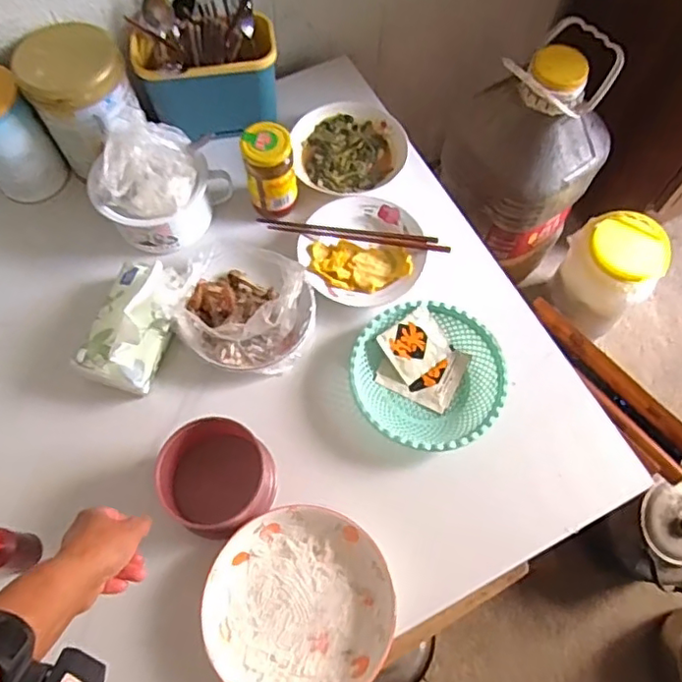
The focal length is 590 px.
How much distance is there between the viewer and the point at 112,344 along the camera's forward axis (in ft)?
2.306

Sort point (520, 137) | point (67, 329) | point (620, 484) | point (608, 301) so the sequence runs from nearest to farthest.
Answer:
1. point (620, 484)
2. point (67, 329)
3. point (520, 137)
4. point (608, 301)

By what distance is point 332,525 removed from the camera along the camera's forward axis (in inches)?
26.02

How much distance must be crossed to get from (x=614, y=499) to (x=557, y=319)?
0.300 m

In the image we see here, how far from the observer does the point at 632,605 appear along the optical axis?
106.2cm

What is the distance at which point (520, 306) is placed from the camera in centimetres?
80.9

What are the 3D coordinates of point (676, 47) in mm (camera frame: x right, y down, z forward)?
(565, -494, 1001)

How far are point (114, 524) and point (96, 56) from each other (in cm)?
54.6

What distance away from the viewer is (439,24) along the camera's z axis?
107.7 cm

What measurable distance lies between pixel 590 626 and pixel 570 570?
98mm

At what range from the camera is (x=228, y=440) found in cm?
73.9

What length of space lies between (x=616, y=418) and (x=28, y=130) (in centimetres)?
88.9

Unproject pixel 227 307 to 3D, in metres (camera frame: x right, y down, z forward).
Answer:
(-0.145, -0.043, 0.758)

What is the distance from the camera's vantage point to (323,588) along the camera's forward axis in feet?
2.112

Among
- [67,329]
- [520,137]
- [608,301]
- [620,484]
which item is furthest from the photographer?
[608,301]

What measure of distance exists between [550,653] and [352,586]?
1.989ft

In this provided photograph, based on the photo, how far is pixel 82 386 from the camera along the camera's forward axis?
2.441 feet

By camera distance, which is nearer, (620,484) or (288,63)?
(620,484)

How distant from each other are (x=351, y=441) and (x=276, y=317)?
0.649ft

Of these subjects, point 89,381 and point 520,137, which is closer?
point 89,381

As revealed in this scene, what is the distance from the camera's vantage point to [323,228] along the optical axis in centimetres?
81.1

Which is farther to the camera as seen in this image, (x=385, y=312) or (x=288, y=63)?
(x=288, y=63)

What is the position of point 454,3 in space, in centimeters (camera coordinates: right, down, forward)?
(20.2, -59.9, 105.6)
